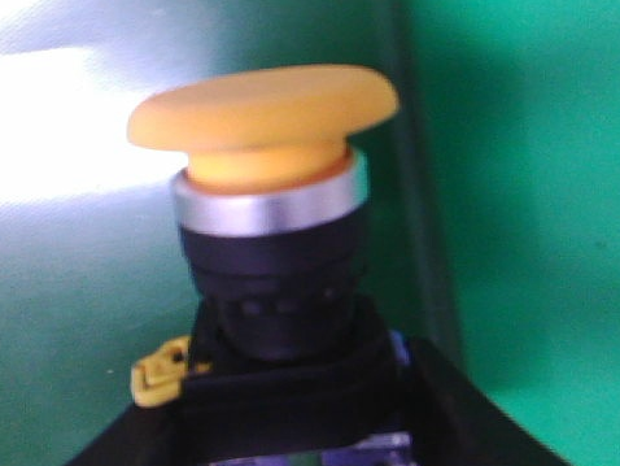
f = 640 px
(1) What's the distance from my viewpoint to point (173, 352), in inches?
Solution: About 4.3 inches.
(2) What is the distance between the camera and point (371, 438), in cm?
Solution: It's 10.5 centimetres away.
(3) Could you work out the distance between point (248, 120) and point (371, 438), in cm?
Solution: About 5.5 centimetres apart.
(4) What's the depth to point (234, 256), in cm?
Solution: Depth: 9.5 centimetres.
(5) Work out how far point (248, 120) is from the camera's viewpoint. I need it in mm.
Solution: I'd estimate 91 millimetres.
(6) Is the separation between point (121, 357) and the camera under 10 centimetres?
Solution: no
